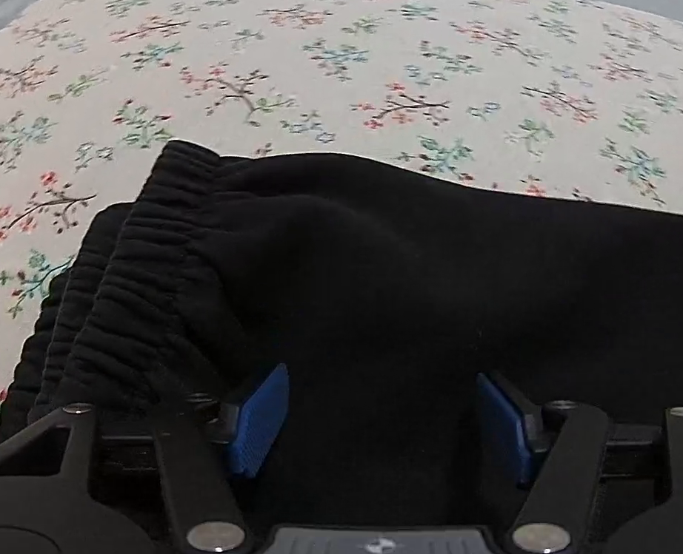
In this picture, how far from the camera is the surface at (470,437)?
Options: 0.268 m | 0.507 m | 0.142 m | 0.075 m
0.142 m
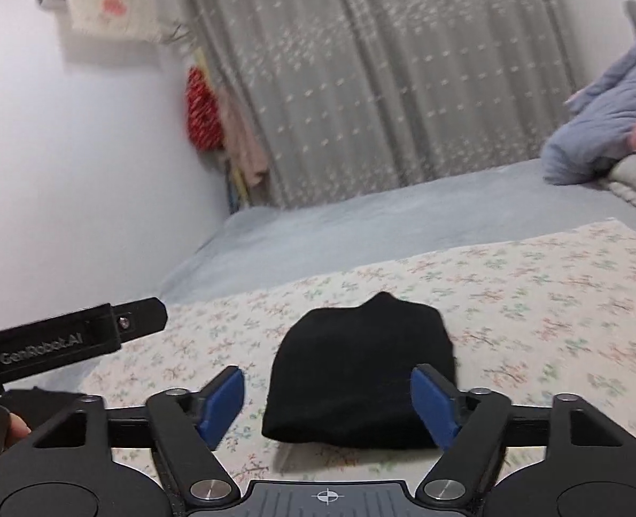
In this picture, how far from the camera is the surface at (33,266)?
Options: 2.656 m | 0.727 m | 5.077 m | 1.389 m
1.389 m
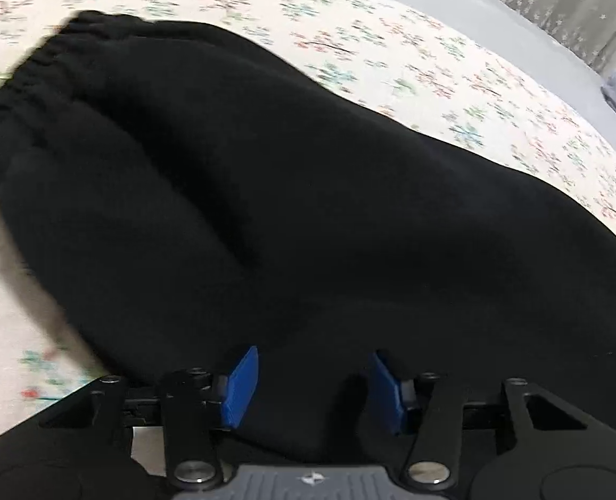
In this picture, how far from the camera is the surface at (40,365)?
Options: 0.183 m | 0.434 m | 0.282 m | 0.119 m
0.119 m
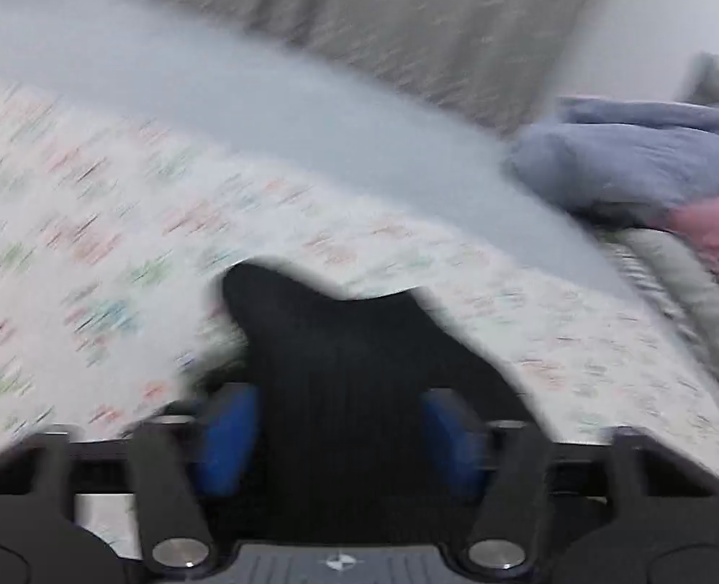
In this picture, how far from the camera is the surface at (410,209)?
Options: 2.239 m | 1.448 m | 0.605 m | 0.936 m
0.605 m
